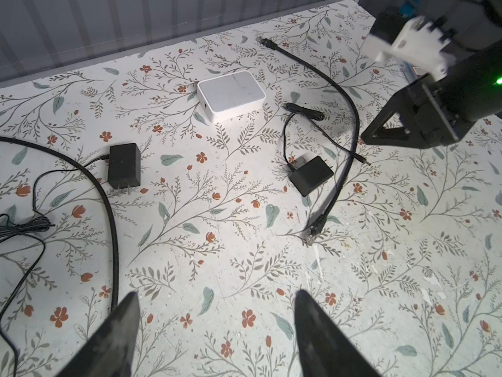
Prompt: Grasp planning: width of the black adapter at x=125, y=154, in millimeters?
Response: 39 millimeters.

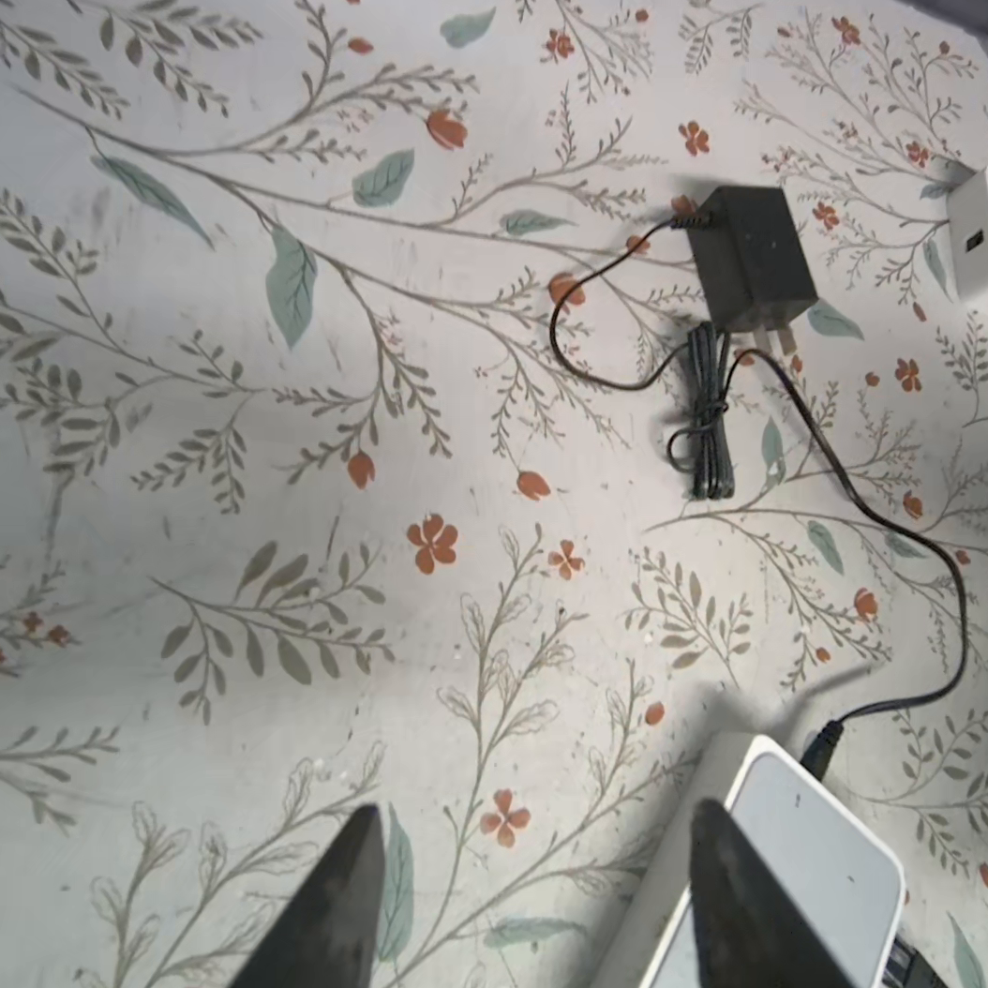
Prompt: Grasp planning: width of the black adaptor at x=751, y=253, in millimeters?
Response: 40 millimeters.

